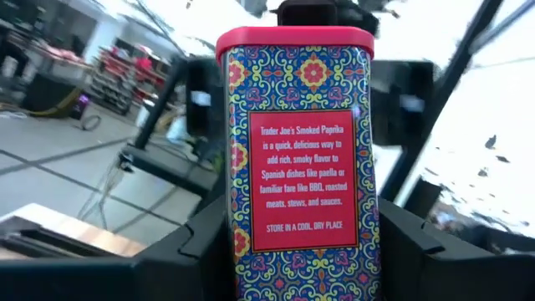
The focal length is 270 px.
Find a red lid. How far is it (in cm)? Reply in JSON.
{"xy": [288, 36], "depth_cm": 7.3}
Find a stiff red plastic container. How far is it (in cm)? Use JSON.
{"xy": [303, 212], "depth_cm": 7.1}
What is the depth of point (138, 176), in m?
3.357
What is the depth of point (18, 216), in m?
0.615
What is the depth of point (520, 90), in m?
2.884
